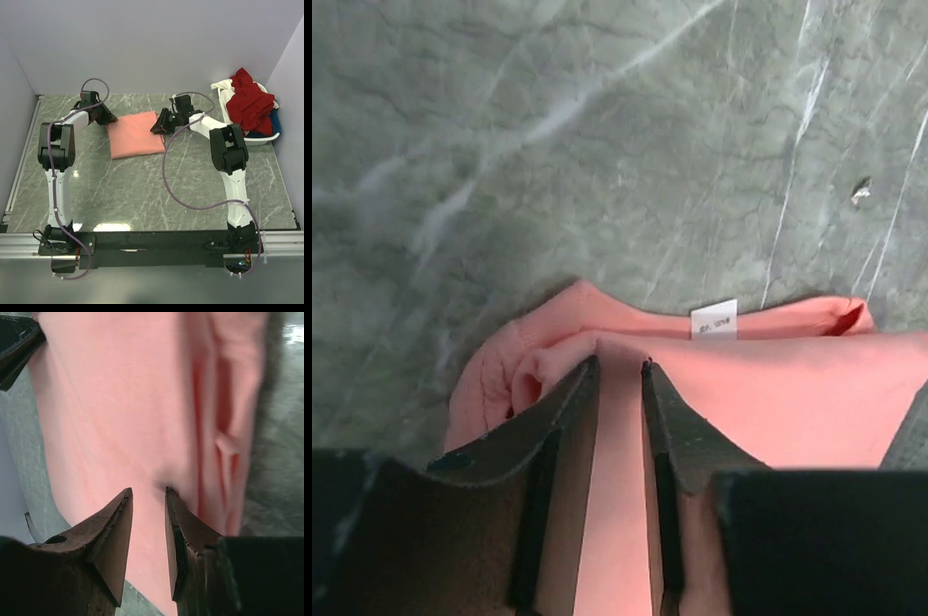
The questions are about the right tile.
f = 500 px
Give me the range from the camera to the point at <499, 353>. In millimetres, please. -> The point at <499, 353> sits about 134 mm away.
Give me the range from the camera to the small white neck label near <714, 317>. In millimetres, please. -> The small white neck label near <714, 317> sits about 187 mm away.
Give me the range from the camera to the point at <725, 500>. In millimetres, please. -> The point at <725, 500> sits about 32 mm away.
